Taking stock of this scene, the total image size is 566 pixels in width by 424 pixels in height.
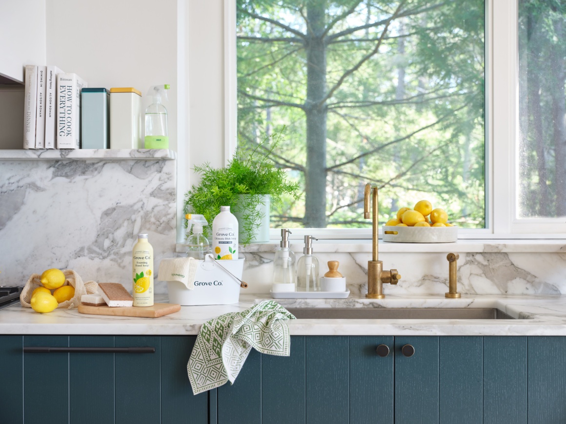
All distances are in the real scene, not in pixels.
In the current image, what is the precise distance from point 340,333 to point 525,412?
56cm

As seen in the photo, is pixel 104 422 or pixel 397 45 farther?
pixel 397 45

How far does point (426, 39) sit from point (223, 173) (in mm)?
1044

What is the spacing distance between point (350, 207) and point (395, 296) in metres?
0.46

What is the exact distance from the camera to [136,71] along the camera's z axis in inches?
76.4

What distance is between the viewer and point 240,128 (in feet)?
7.21

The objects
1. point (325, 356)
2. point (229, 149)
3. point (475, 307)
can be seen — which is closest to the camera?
point (325, 356)

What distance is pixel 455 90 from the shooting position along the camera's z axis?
2.15 metres

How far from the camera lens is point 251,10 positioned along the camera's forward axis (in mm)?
2193

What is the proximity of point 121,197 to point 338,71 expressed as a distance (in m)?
1.05

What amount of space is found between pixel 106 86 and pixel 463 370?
5.23ft

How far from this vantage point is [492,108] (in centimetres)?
211

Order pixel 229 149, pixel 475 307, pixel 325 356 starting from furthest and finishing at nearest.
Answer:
pixel 229 149 > pixel 475 307 > pixel 325 356

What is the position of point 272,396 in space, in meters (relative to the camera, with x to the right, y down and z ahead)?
(-0.03, 0.52, 1.41)

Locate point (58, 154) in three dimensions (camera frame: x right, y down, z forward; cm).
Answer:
(-80, -20, 179)

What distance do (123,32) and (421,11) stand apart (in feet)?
4.07

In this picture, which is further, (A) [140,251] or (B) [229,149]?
(B) [229,149]

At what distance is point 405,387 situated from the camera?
1.41m

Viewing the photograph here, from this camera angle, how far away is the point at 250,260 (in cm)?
198

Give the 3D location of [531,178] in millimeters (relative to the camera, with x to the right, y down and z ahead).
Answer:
(1051, -143, 2127)

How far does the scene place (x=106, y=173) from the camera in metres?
1.93

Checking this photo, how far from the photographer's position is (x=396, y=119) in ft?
7.10

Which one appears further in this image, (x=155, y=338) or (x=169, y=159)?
(x=169, y=159)
